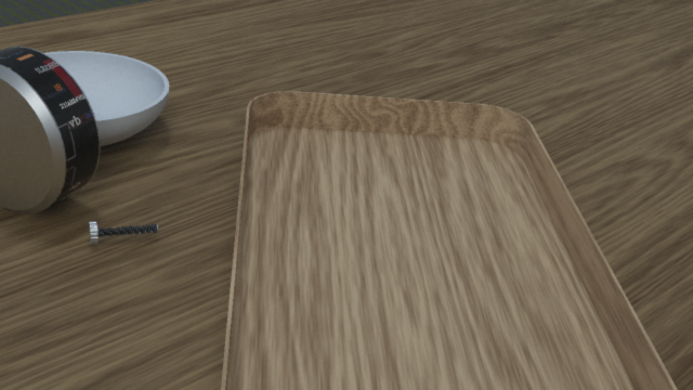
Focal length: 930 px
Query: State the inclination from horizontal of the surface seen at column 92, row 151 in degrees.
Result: 87
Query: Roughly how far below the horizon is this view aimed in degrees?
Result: 29
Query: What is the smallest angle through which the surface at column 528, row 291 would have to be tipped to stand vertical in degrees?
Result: 90
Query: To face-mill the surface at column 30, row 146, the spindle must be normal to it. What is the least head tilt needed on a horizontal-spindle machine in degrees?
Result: 0
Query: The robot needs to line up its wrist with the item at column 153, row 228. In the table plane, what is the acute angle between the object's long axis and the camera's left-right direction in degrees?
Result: 18
